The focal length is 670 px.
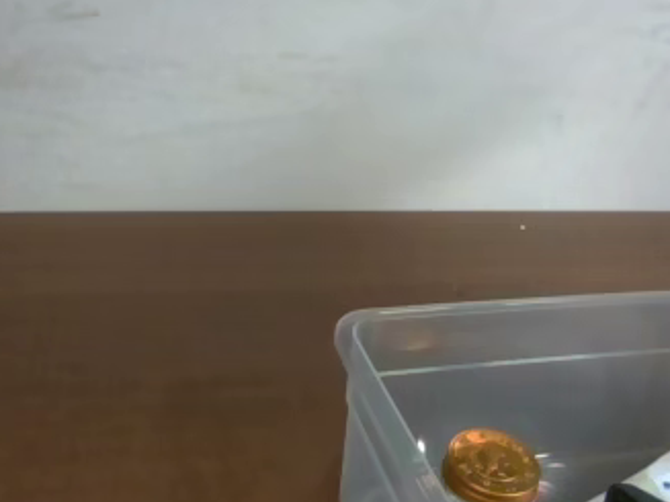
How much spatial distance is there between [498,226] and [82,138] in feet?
1.314

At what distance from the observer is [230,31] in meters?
0.560

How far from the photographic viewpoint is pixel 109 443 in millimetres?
340

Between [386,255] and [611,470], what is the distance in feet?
0.882

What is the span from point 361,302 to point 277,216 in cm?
16.4

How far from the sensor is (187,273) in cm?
51.7

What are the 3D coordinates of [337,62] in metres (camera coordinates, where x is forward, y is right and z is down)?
(0.596, 0.000, -0.165)

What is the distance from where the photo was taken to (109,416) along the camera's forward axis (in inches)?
14.17

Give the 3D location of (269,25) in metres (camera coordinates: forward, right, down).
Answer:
(0.567, -0.057, -0.189)

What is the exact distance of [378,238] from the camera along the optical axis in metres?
0.618

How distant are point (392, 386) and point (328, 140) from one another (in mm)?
353

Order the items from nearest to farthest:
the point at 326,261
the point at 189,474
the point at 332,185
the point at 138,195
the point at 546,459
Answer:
1. the point at 189,474
2. the point at 546,459
3. the point at 326,261
4. the point at 138,195
5. the point at 332,185

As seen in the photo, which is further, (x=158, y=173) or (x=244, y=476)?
(x=158, y=173)

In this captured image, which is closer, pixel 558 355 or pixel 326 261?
pixel 558 355

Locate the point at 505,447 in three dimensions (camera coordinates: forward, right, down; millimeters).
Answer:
(296, 74, 87)

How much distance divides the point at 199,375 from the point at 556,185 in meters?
0.460

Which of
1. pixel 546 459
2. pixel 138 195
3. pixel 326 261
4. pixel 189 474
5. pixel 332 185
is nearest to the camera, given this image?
pixel 189 474

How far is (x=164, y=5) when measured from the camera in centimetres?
53.8

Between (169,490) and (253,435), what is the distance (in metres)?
0.060

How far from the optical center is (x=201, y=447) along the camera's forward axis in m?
0.348

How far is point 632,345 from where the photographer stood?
1.163ft

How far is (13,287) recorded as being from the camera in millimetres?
467

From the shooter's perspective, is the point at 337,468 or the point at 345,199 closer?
the point at 337,468
